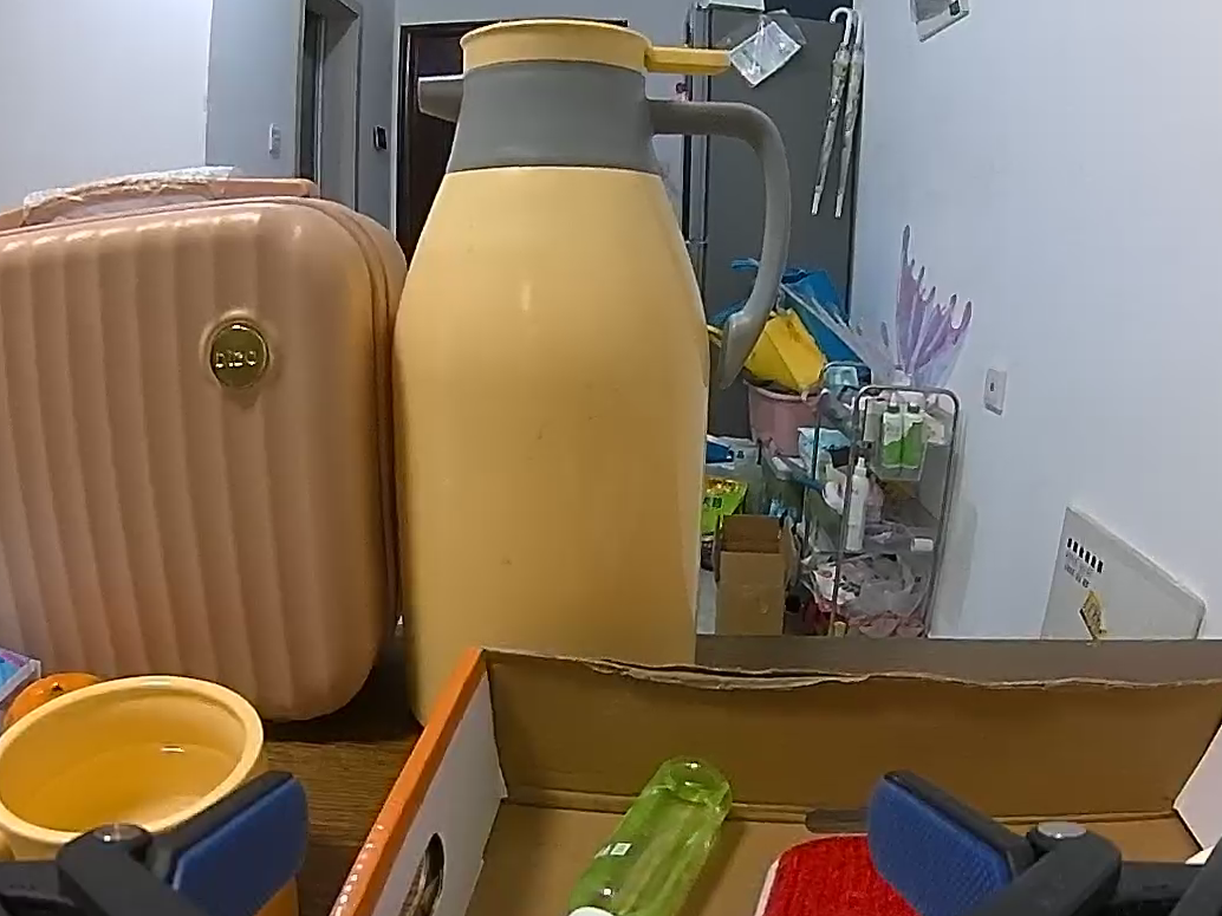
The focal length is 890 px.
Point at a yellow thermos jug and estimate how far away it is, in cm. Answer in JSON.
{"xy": [551, 330], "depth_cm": 32.8}
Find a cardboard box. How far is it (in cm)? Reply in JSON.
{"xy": [525, 762], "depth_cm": 34.2}
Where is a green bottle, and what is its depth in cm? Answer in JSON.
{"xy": [643, 875], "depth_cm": 27.2}
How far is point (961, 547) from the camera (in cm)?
183.9
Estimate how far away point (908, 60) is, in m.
2.023
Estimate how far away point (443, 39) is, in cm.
392.4
